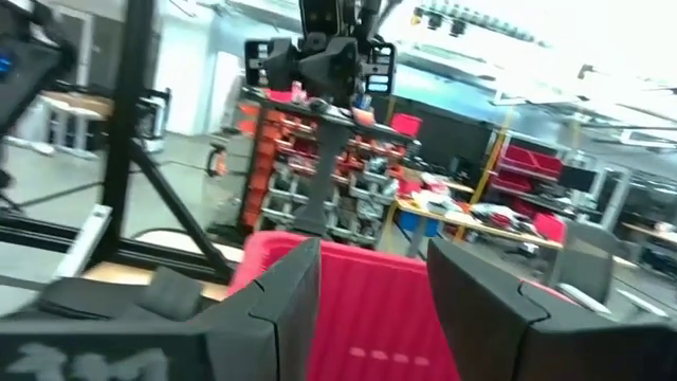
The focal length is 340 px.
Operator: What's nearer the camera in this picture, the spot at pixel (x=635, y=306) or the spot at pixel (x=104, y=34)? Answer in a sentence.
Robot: The spot at pixel (x=635, y=306) is nearer the lens.
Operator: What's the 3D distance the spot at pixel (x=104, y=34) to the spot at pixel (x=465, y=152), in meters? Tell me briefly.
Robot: Roughly 4.96 m in a straight line.
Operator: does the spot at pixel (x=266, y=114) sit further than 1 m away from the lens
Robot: yes
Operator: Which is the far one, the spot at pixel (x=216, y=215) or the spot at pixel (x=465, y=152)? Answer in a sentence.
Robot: The spot at pixel (x=465, y=152) is farther.
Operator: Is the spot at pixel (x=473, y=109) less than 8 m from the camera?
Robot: yes
